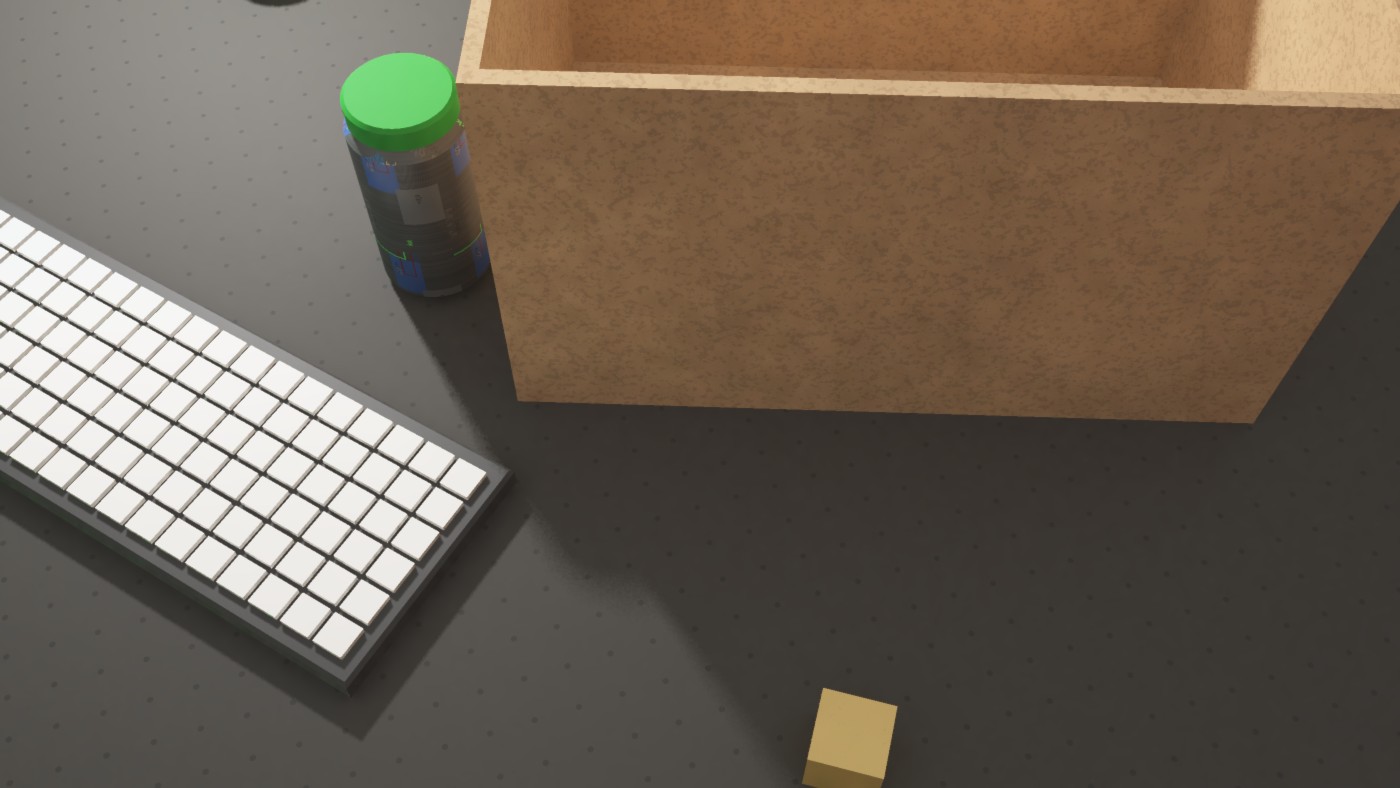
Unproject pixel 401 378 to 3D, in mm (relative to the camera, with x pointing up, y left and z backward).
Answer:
(8, 157, -696)

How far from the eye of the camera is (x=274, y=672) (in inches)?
23.83

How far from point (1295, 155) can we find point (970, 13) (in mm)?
302

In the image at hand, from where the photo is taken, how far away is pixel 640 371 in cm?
66.2

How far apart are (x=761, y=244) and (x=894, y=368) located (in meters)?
0.115

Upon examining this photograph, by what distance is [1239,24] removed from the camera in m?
0.697

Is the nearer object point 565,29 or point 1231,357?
point 1231,357

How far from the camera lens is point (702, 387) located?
2.206ft

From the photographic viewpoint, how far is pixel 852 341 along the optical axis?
63.6cm

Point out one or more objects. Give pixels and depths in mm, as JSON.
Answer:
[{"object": "jar", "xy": [415, 173], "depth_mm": 640}]

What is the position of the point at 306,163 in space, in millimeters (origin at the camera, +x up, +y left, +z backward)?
(136, 232, -781)

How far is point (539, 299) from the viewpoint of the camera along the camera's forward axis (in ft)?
2.021

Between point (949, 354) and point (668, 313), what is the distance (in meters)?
0.138

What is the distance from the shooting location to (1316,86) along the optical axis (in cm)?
60.4

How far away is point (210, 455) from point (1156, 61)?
592 millimetres

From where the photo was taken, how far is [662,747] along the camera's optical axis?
58.7cm

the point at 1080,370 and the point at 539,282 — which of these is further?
the point at 1080,370

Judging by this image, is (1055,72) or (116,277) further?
(1055,72)
